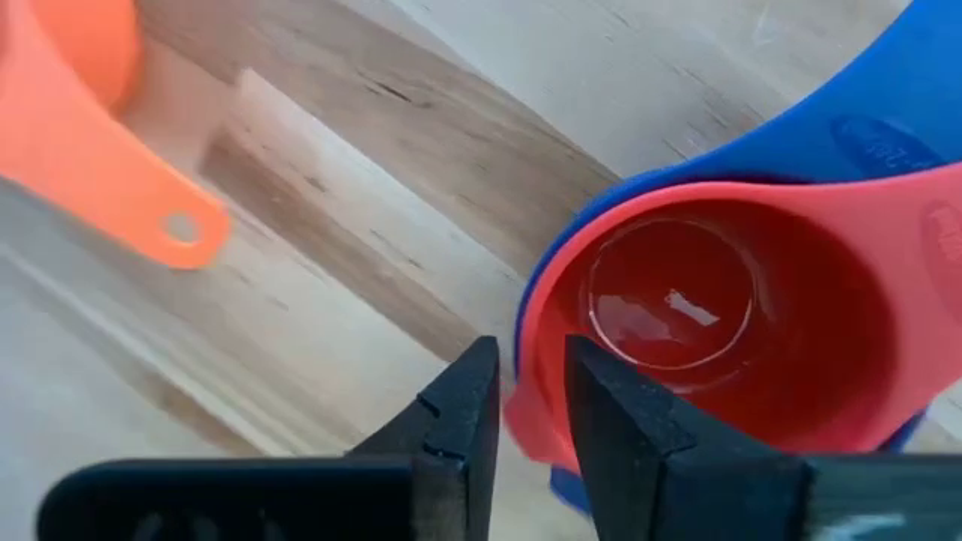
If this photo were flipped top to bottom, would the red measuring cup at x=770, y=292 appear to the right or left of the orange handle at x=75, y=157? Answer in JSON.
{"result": "right"}

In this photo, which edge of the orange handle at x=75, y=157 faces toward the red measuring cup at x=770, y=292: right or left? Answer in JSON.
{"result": "right"}

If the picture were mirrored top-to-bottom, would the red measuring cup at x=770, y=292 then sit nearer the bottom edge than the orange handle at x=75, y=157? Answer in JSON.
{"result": "no"}

